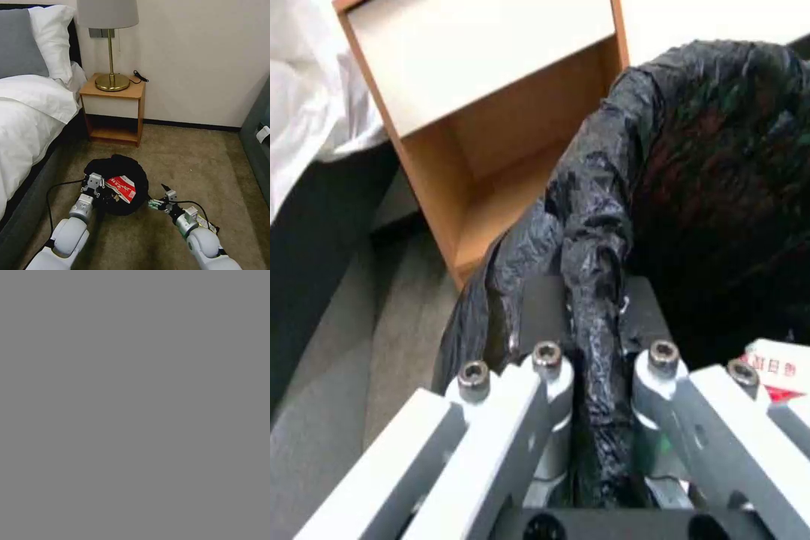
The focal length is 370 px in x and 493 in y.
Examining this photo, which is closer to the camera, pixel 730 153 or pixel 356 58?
pixel 730 153

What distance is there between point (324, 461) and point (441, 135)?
1.732 ft

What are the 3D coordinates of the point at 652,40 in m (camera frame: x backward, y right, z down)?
(-0.857, 0.268, -0.409)

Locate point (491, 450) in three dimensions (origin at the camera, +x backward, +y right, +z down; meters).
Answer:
(-0.068, -0.009, 0.025)

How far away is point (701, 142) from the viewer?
0.552 ft

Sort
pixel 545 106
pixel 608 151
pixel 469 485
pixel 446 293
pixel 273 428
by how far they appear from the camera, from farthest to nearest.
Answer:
pixel 545 106, pixel 446 293, pixel 273 428, pixel 608 151, pixel 469 485

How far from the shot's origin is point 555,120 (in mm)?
918

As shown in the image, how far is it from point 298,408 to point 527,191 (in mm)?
524

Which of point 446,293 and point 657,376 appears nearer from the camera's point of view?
point 657,376

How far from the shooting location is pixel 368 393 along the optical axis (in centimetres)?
66.4

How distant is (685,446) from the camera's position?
82 millimetres

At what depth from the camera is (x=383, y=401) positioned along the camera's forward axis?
64.2 cm

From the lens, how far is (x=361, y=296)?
77.4 centimetres

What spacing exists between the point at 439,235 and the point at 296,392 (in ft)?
1.01

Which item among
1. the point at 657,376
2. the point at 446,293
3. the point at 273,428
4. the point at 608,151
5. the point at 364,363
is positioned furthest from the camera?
the point at 446,293

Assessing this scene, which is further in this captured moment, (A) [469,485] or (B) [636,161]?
(B) [636,161]

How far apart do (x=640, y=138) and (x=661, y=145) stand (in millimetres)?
24

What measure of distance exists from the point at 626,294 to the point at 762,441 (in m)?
0.06

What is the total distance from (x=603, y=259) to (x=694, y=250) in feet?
0.39

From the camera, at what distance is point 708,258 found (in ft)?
0.69

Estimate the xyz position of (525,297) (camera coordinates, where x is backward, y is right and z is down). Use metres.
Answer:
(-0.111, -0.004, 0.006)

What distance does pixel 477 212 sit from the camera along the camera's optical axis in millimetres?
836

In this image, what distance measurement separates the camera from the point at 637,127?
139 millimetres
